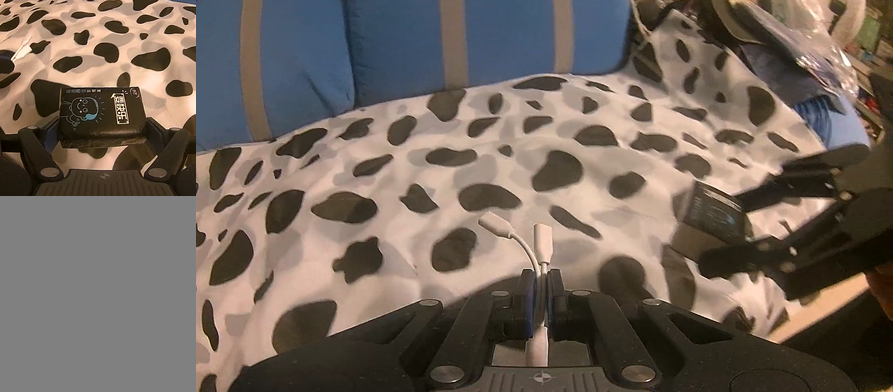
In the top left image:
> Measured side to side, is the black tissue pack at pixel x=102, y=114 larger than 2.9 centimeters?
Yes.
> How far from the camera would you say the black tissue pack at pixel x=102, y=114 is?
12.3 centimeters.
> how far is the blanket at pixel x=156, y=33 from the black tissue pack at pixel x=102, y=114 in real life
35.2 centimeters.
